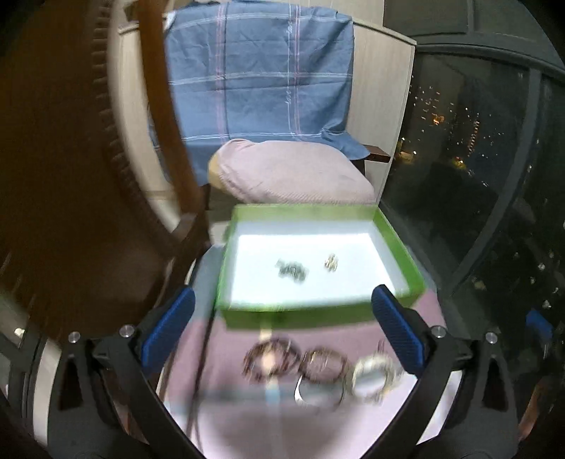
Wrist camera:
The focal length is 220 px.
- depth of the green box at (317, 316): 242 mm
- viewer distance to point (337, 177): 482 mm
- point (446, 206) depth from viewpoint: 771 mm
